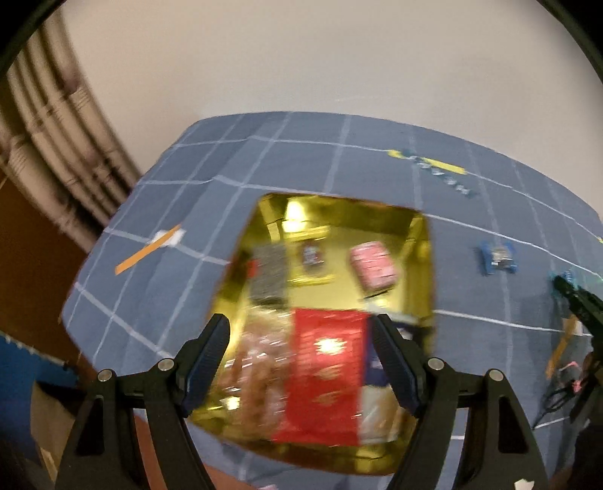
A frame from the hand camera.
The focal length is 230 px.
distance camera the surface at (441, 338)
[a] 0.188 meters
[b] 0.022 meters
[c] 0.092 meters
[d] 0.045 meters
a
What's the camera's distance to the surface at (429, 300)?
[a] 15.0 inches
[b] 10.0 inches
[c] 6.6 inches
c
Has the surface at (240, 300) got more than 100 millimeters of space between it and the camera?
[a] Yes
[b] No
a
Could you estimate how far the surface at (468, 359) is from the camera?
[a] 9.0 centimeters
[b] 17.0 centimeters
b
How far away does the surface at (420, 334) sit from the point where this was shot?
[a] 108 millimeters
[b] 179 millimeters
b
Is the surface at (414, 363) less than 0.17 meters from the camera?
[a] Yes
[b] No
a
